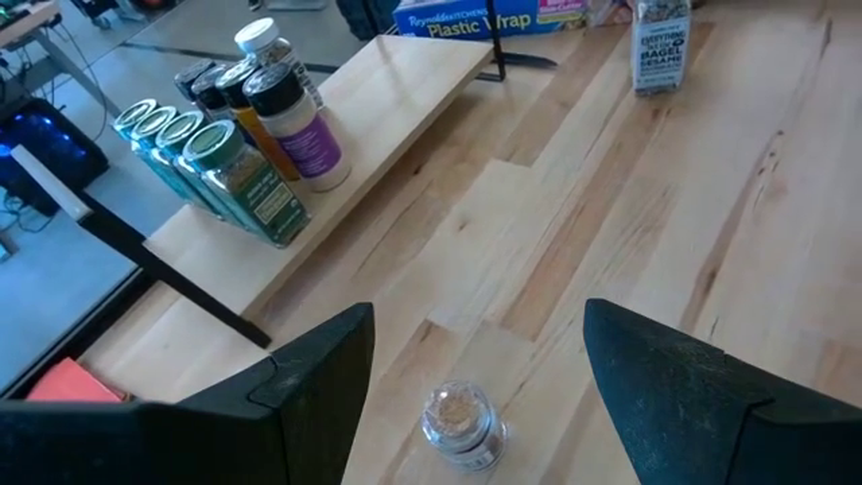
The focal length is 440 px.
Query: Looking at this photo, what's the depth of the white lid? [centimetres] Digits only.
Result: 43.4
Query: Across, is the purple label bigger than 6 centimetres?
Result: no
Query: how big is the small jar at x=237, y=173 lengthwise
[centimetres] Digits only.
Result: 11.0
